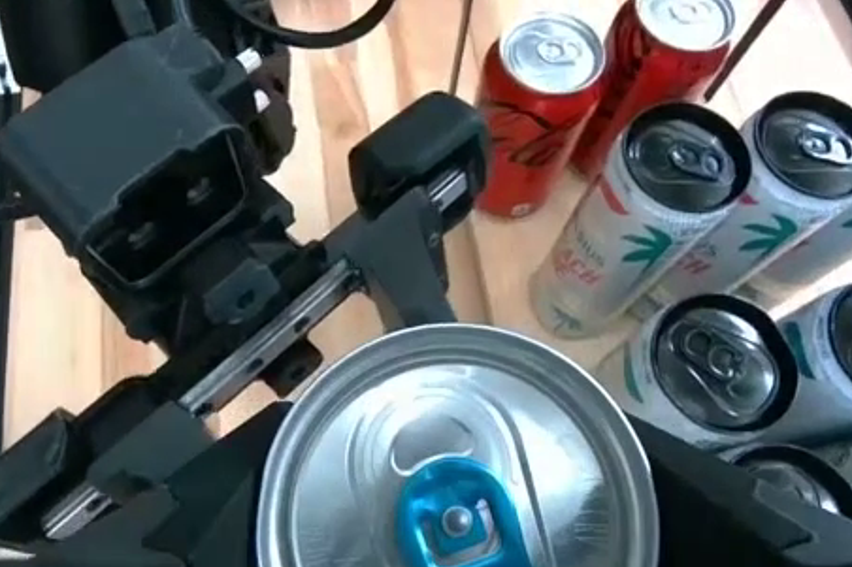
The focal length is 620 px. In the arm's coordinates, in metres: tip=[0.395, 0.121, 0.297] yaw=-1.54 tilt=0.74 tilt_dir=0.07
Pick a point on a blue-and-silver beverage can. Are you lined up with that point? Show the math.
Blue-and-silver beverage can: at (458, 526)
Where the gripper would land if lowered vertically: (450, 437)
Error right in the image ~ -0.002 m
Error up in the image ~ -0.018 m
Image right, in the arm's axes = (cos(yaw), sin(yaw)) = (cos(-1.54), sin(-1.54)) = (0.031, -1.000)
Image up, in the arm's axes = (-sin(yaw), cos(yaw)) = (1.000, 0.031)
Move = error right * image right + error up * image up = -0.002 * (0.031, -1.000) + (-0.018) * (1.000, 0.031) = (-0.018, 0.001) m
New position = tip + move = (0.395, 0.121) + (-0.018, 0.001) = (0.377, 0.122) m
Distance to move = sqrt((-0.018)**2 + 0.001**2) = 0.018 m
Lined up (within 0.02 m)? 0.018 < 0.02, so yes
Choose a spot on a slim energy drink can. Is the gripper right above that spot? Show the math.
Slim energy drink can: at (668, 191)
Where the gripper would land if lowered vertically: (450, 437)
Error right in the image ~ 0.099 m
Error up in the image ~ 0.123 m
Image right, in the arm's axes = (cos(yaw), sin(yaw)) = (cos(-1.54), sin(-1.54)) = (0.031, -1.000)
Image up, in the arm's axes = (-sin(yaw), cos(yaw)) = (1.000, 0.031)
Move = error right * image right + error up * image up = 0.099 * (0.031, -1.000) + 0.123 * (1.000, 0.031) = (0.126, -0.095) m
New position = tip + move = (0.395, 0.121) + (0.126, -0.095) = (0.521, 0.026) m
Distance to move = sqrt(0.126**2 + (-0.095)**2) = 0.158 m
Lined up (within 0.02 m)? 0.158 >= 0.02, so no
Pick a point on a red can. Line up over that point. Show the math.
Red can: at (538, 91)
Where the gripper would land if lowered vertically: (450, 437)
Error right in the image ~ 0.057 m
Error up in the image ~ 0.200 m
Image right, in the arm's axes = (cos(yaw), sin(yaw)) = (cos(-1.54), sin(-1.54)) = (0.031, -1.000)
Image up, in the arm's axes = (-sin(yaw), cos(yaw)) = (1.000, 0.031)
Move = error right * image right + error up * image up = 0.057 * (0.031, -1.000) + 0.200 * (1.000, 0.031) = (0.202, -0.051) m
New position = tip + move = (0.395, 0.121) + (0.202, -0.051) = (0.597, 0.070) m
Distance to move = sqrt(0.202**2 + (-0.051)**2) = 0.208 m
Lined up before moving (within 0.02 m)? 0.208 >= 0.02, so no
